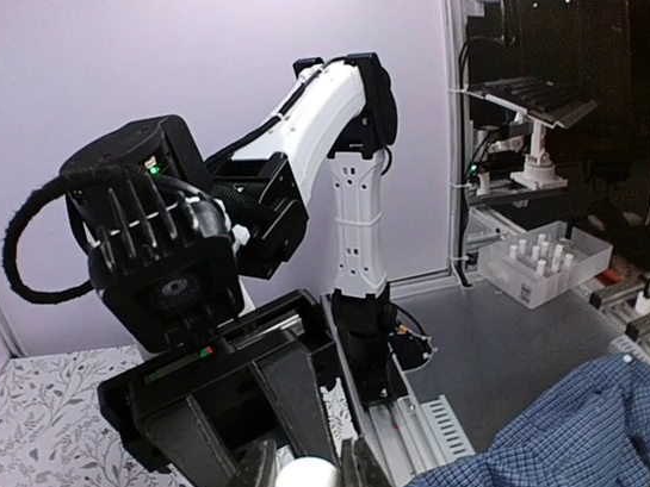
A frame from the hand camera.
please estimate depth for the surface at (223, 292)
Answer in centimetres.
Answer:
10.9cm
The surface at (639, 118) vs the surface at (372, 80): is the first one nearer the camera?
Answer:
No
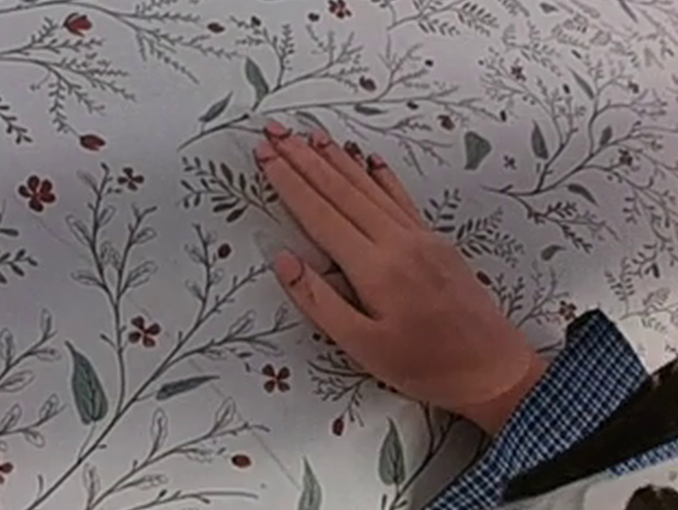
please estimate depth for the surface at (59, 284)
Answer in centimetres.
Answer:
30.3cm
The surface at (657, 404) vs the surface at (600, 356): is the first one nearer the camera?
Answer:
Yes
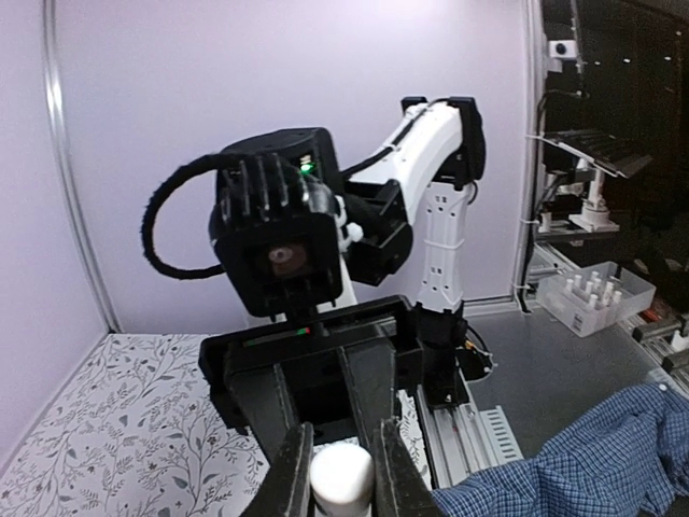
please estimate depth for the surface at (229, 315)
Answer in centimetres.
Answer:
82.5cm
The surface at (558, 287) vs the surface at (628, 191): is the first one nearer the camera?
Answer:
Yes
